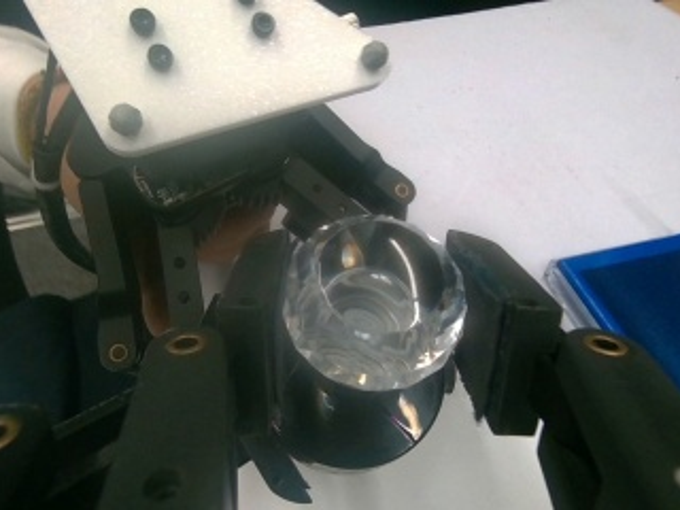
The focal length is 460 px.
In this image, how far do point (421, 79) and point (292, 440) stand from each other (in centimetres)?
34.8

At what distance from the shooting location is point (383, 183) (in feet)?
0.513

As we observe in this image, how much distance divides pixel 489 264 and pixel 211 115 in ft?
0.198

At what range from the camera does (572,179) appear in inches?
11.80

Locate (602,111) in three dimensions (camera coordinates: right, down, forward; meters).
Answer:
(0.197, -0.108, 0.349)

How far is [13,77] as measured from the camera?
20.4 cm

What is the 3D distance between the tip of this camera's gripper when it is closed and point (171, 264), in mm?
60

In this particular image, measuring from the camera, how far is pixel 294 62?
0.300 feet

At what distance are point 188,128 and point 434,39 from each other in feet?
1.305

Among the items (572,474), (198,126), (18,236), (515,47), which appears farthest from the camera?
(18,236)

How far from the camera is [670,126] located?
33.6 cm

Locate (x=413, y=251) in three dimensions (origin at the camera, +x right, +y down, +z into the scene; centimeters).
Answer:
(1.4, -0.1, 9.0)

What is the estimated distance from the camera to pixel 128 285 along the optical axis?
0.126 metres

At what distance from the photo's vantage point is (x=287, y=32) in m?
0.091

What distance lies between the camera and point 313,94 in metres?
0.093

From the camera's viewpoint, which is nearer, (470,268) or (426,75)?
(470,268)

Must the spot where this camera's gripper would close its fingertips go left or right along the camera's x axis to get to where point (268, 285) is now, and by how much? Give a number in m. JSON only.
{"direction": "left", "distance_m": 0.019}

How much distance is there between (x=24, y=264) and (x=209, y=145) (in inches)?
48.74

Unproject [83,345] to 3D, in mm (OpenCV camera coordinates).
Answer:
(-161, 57, 285)

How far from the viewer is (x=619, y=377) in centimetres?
6.3

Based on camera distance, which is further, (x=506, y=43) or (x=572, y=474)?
(x=506, y=43)

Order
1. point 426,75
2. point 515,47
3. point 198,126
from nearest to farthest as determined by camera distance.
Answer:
1. point 198,126
2. point 426,75
3. point 515,47

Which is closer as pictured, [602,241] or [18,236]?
[602,241]

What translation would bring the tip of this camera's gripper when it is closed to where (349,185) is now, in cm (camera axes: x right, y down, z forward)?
(-0.3, -3.1, 4.9)

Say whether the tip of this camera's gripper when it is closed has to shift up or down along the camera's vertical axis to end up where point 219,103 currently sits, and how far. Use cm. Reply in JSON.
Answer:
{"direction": "up", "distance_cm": 3.6}

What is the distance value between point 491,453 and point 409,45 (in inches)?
13.91

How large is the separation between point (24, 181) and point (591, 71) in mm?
417
